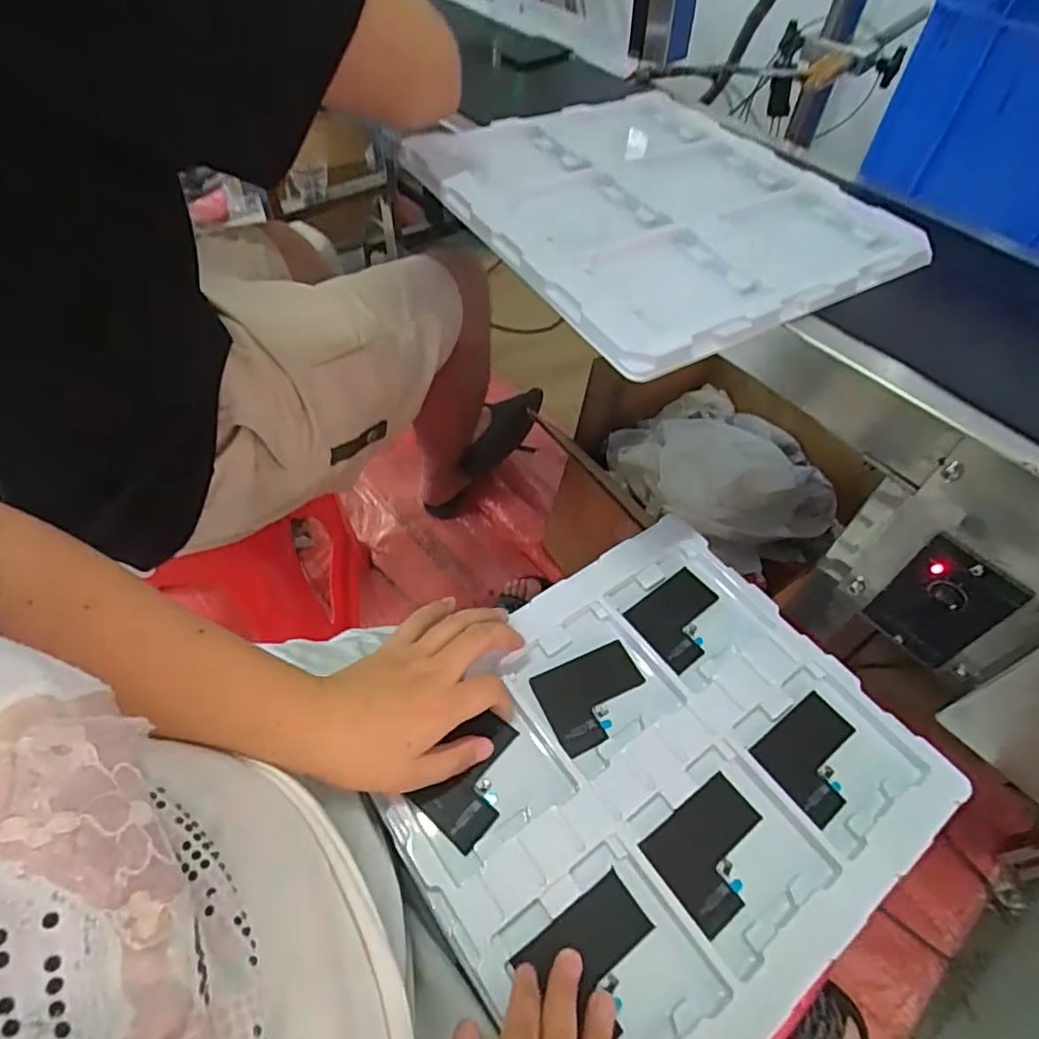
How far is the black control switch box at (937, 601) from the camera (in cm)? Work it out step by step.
Edges: (987, 562), (903, 649)
Actual size ≈ 7.9 cm
Apparent size = √((987 − 903)² + (649 − 562)²) = 121 px
Focal length ≈ 620 px
Depth = focal length × actual size ÷ apparent size = 620 × 7.9 ÷ 121 = 40.5 cm
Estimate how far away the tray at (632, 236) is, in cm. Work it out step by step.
Edges: (401, 145), (929, 260)
Actual size ≈ 41.2 cm
Apparent size = √((929 − 401)² + (260 − 145)²) = 540 px
Depth = focal length × actual size ÷ apparent size = 620 × 41.2 ÷ 540 = 47.3 cm
